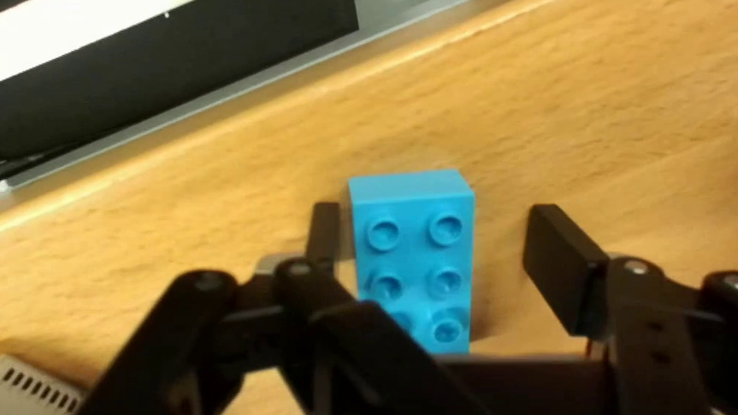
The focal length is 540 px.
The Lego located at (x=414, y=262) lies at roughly 0.155 m from the camera.
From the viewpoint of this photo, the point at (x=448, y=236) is 0.152 m away.
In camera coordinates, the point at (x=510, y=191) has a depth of 0.178 m.
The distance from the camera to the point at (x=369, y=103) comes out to 0.161 m.
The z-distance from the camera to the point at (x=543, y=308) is 0.203 m.
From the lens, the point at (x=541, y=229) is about 0.170 m away.
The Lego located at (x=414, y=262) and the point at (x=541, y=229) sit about 0.044 m from each other.
